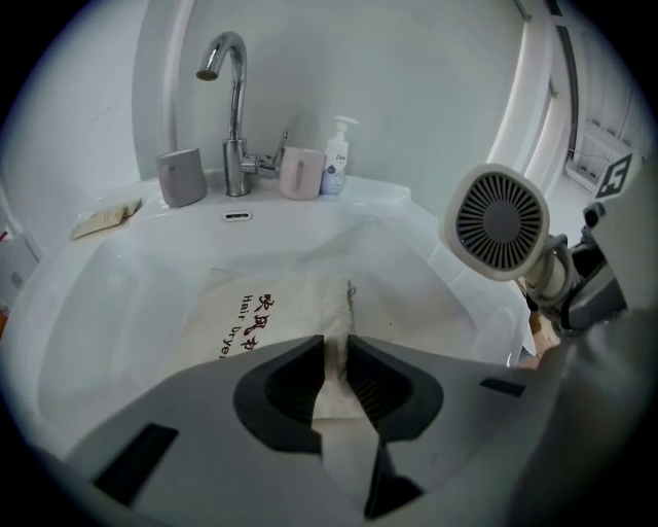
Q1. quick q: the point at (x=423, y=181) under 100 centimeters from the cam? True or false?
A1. True.

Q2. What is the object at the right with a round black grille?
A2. A hair dryer

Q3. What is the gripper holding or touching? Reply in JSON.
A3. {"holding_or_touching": "white cloth bag"}

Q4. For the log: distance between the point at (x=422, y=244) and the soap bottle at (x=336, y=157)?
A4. That's roughly 25.4 centimeters.

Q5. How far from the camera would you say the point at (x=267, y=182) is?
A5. About 30.9 centimeters from the camera.

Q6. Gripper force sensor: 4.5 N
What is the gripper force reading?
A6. 4.5 N

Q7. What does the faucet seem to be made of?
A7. It seems to be made of shiny, chrome-like metal.

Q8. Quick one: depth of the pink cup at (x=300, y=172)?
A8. Close to 25.0 centimeters.

